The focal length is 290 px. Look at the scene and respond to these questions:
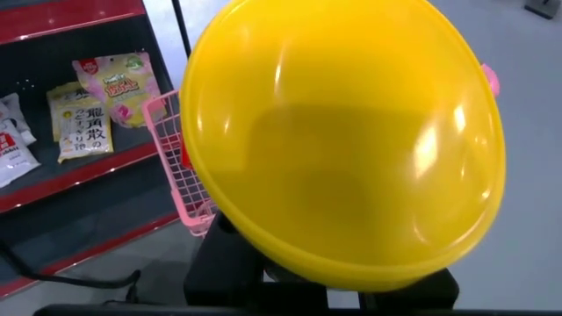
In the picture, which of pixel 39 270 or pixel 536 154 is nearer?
pixel 39 270

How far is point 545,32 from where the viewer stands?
86.96 inches

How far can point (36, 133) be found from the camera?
793 millimetres

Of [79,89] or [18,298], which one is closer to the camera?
[79,89]

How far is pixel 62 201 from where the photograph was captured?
3.634 feet

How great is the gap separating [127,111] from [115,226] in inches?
21.24

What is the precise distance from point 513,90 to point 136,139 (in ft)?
7.229

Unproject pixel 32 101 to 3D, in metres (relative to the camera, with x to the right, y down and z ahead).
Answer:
(-0.722, -0.179, 0.840)

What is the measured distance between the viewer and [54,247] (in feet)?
3.428

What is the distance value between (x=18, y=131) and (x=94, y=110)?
18.3 centimetres

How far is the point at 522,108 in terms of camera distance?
178.3 centimetres

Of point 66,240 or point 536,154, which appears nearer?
point 66,240

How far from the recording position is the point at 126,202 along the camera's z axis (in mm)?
1128

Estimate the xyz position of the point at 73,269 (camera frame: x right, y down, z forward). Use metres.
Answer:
(-0.781, 0.406, 1.093)

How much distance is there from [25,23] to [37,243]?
0.929 m

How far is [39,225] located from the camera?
1.067 metres

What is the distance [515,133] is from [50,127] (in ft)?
7.285

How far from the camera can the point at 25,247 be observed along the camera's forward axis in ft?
3.394

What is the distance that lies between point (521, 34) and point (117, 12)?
9.135 feet

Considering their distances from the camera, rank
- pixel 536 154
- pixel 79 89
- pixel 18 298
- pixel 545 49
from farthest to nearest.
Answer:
pixel 545 49, pixel 536 154, pixel 18 298, pixel 79 89

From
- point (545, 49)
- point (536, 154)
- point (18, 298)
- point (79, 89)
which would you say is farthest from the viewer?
point (545, 49)

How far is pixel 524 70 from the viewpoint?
77.00 inches

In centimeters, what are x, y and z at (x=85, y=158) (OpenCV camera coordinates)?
(-52.2, -1.0, 77.4)
